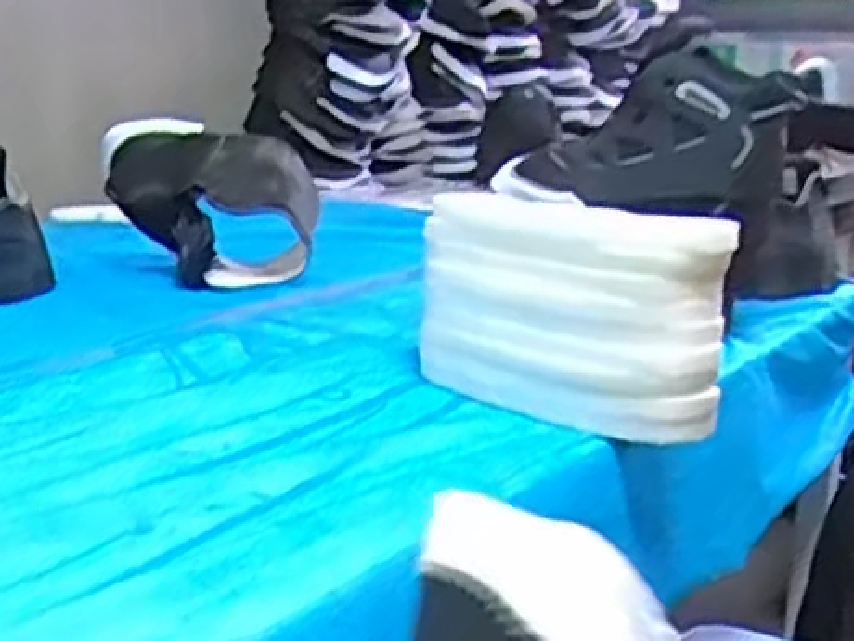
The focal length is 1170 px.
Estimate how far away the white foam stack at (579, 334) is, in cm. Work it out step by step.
Edge pixels: (423, 301), (723, 336)
True span ~ 23.8 cm
Apparent span = sqrt((723 - 423)**2 + (336 - 301)**2) = 302 px
Distance from the camera = focal length * true span / apparent span = 1170 * 23.8 / 302 = 92.2 cm
